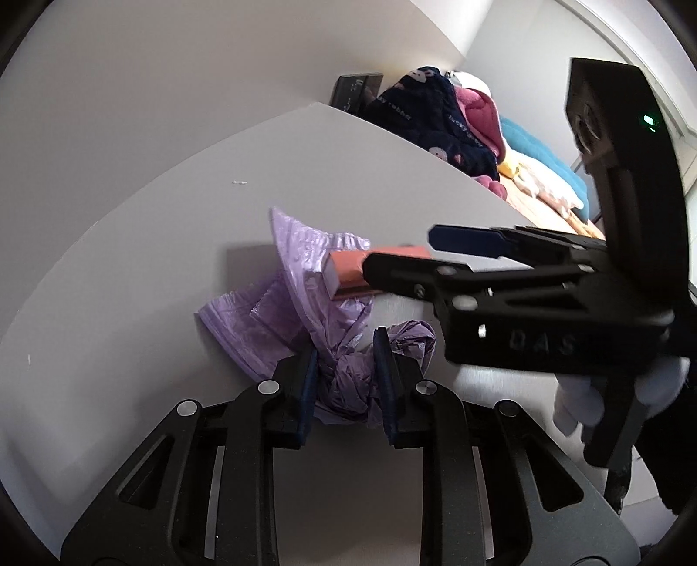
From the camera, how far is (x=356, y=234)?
0.592 ft

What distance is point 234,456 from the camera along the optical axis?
4.9 cm

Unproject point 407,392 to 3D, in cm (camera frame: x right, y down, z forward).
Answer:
(1.8, 3.6, 7.6)

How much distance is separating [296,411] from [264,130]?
257 millimetres

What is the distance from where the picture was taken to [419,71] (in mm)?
360

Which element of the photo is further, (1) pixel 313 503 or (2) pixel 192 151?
(2) pixel 192 151

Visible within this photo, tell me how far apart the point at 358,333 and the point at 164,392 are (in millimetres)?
94

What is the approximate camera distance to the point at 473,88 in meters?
1.268

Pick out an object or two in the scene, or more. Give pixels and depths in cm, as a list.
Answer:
- orange box [349, 270]: 12.5 cm
- purple plastic bag [270, 318]: 11.8 cm
- grey table [131, 270]: 11.5 cm

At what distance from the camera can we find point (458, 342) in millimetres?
72

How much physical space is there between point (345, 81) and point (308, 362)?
0.402 metres

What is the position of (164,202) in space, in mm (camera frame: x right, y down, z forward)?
(-128, -51, 148)

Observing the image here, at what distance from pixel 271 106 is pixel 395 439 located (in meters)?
0.301

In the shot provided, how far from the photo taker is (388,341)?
0.104 metres

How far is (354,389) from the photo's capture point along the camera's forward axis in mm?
101

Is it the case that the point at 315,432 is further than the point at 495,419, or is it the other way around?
the point at 315,432

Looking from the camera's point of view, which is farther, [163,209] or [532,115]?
[532,115]

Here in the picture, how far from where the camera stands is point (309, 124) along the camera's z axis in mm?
263
